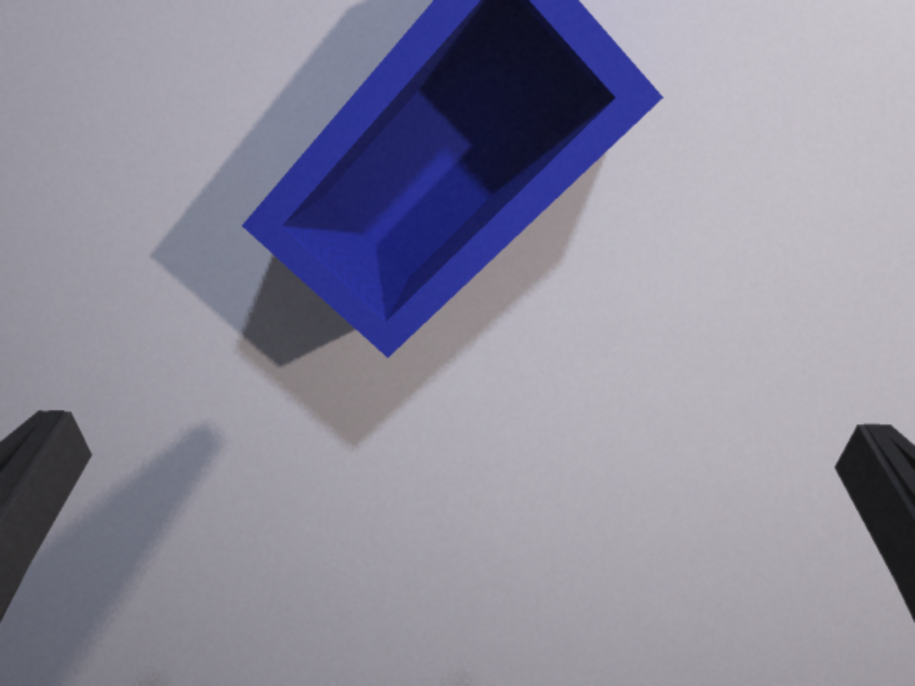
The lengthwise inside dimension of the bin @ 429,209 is 0.089 m.
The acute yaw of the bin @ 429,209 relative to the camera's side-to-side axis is 46°.
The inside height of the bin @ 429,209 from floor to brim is 0.044 m.
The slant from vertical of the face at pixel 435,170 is 90°.
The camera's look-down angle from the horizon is 66°.
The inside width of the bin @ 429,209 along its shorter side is 0.041 m.
